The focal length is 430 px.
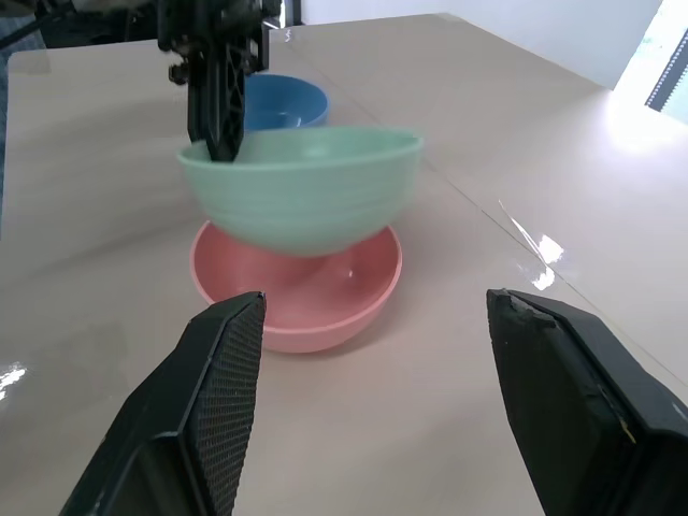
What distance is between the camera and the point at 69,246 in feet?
1.104

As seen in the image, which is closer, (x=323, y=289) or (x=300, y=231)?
(x=300, y=231)

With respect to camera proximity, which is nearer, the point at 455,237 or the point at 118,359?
the point at 118,359

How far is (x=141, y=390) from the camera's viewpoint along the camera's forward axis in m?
0.064

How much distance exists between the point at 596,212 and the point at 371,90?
0.326 meters

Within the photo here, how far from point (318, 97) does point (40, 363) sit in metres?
0.336

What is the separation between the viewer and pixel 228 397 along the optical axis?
0.073 meters

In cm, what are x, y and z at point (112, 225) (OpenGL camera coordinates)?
(-19.2, 2.7, -35.7)

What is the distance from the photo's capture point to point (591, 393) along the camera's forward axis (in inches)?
2.42

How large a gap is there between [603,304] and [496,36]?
0.693 metres

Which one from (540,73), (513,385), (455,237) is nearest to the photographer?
(513,385)

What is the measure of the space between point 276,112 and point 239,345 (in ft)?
1.387

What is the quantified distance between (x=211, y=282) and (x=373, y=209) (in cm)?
11.5

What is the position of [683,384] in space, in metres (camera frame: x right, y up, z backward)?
(0.237, -0.087, -0.287)

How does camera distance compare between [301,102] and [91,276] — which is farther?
[301,102]

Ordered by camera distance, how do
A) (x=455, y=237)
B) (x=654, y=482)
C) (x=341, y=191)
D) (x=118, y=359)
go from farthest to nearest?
(x=455, y=237) → (x=118, y=359) → (x=341, y=191) → (x=654, y=482)

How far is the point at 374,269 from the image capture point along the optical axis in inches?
11.96

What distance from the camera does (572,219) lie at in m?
0.414

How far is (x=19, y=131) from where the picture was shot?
45.4 centimetres

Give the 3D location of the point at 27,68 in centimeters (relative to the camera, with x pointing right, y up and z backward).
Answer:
(-42.3, 25.7, -56.7)

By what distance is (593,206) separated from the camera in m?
0.432

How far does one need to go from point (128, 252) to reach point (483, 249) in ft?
0.972

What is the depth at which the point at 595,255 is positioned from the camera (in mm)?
378
